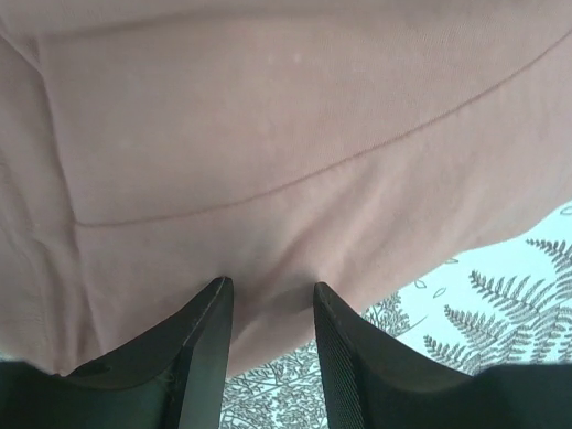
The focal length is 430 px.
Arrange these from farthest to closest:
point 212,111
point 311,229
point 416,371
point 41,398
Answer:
point 311,229, point 212,111, point 416,371, point 41,398

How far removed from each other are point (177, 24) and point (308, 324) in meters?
0.115

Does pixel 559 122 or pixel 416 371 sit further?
pixel 559 122

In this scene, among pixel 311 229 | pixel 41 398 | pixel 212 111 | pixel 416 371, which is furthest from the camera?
pixel 311 229

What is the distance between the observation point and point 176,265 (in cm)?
14.6

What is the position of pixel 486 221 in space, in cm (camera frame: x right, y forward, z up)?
(7.9, 17.1, -0.3)

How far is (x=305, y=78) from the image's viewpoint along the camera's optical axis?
133 mm

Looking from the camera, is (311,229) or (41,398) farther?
(311,229)

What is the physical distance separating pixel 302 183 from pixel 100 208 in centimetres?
6.5

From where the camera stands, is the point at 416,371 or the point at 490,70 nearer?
the point at 416,371

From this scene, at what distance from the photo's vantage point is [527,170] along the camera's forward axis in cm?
16.3

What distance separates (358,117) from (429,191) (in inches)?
1.54

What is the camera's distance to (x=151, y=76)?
0.400 ft

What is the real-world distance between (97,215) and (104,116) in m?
0.031

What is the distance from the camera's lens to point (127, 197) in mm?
134

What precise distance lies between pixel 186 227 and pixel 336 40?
0.245ft

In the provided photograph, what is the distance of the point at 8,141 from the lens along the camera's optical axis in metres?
0.123

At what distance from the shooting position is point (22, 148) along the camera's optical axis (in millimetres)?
125

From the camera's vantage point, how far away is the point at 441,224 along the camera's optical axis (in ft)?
0.537

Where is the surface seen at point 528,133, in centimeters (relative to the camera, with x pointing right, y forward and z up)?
(8.6, 15.7, 2.9)

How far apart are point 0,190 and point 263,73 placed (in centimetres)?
8.7

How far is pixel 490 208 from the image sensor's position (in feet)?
0.549

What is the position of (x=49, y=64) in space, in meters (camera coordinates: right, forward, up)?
(-0.064, 0.115, 0.040)
